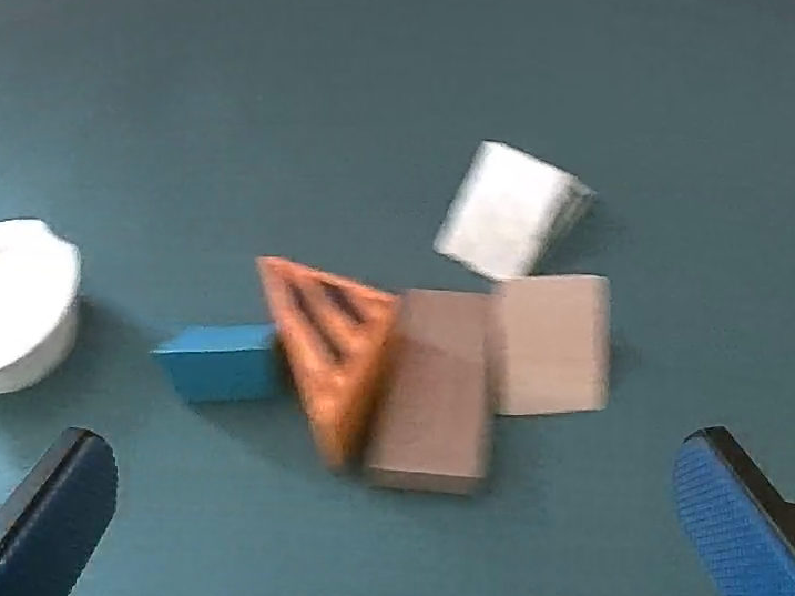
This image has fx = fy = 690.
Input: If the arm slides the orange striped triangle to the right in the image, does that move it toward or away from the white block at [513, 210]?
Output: Toward
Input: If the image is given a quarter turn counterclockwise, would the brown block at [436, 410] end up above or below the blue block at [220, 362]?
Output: Above
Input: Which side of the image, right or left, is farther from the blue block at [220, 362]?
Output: Right
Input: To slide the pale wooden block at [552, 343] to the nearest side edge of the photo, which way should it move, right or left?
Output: Right
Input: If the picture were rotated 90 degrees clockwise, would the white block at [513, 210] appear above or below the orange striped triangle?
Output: Below
